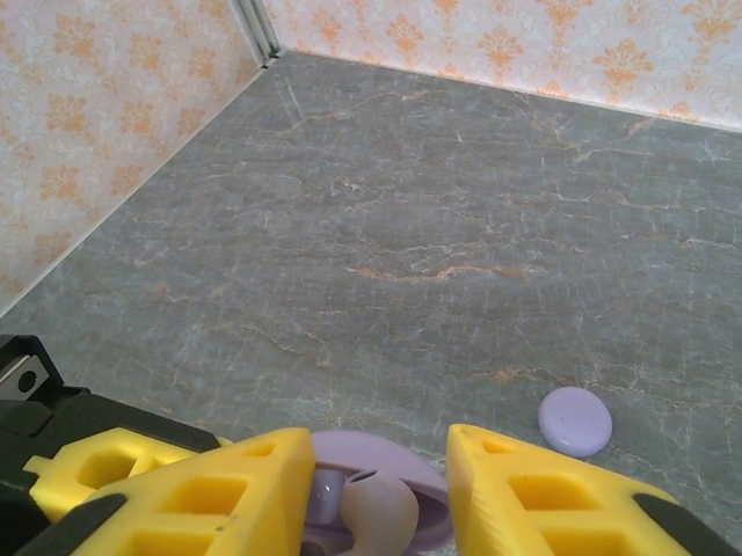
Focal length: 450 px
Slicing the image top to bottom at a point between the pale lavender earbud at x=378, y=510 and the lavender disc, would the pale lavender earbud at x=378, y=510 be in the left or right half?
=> left
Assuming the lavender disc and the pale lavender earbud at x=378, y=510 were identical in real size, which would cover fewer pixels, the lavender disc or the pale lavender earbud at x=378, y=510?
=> the lavender disc
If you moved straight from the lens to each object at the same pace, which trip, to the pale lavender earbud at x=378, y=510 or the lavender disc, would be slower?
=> the lavender disc
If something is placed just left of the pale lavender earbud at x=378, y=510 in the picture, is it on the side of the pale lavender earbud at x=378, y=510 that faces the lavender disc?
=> no
